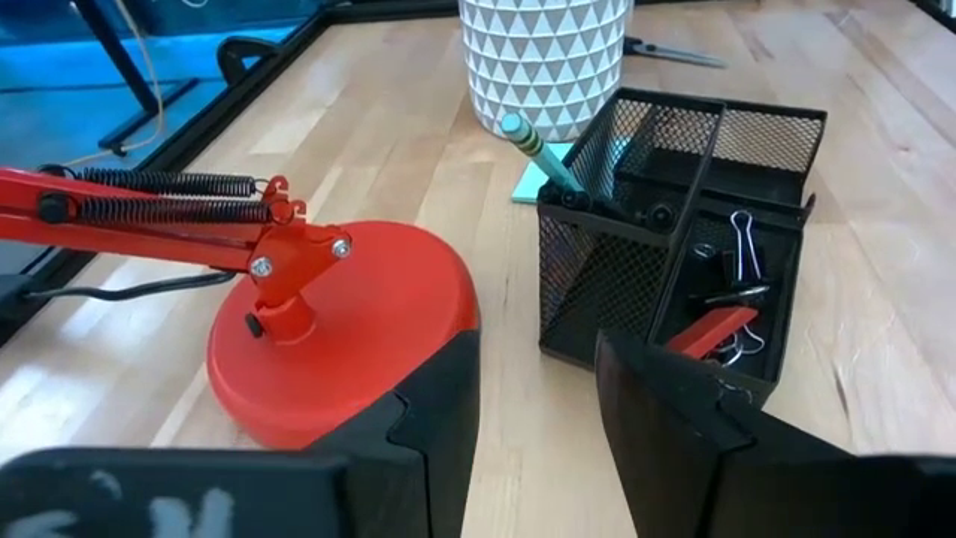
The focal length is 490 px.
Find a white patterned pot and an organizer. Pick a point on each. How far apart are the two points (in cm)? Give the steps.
White patterned pot: pixel (542, 44), depth ≈ 34.2 cm
Organizer: pixel (608, 260), depth ≈ 18.9 cm
Difference across the image ≈ 15.8 cm
Depth difference = 34.2 - 18.9 = 15.3 cm
Straight-line distance = √(difference across the image² + depth difference²) = √(15.8² + 15.3²) = 22.0 cm
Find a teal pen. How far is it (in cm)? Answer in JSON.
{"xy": [519, 132], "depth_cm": 14.0}
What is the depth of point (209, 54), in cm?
289.9
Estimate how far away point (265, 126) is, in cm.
47.6
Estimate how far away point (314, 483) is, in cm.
3.5
